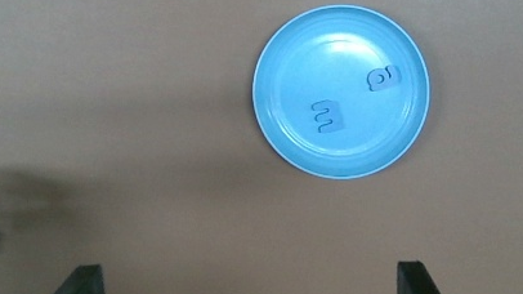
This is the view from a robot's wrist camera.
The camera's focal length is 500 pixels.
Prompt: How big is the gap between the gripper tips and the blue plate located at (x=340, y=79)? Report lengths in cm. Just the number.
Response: 42.4

